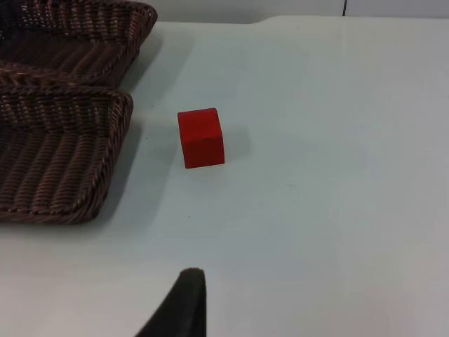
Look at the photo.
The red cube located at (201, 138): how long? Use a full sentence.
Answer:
Lengthwise, the red cube located at (201, 138) comes in at around 6.7 cm.
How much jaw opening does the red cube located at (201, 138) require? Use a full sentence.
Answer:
A grasp on the red cube located at (201, 138) requires a jaw opening of about 4.8 cm.
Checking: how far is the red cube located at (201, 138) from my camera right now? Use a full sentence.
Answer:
The range from the camera to the red cube located at (201, 138) is 47.7 cm.
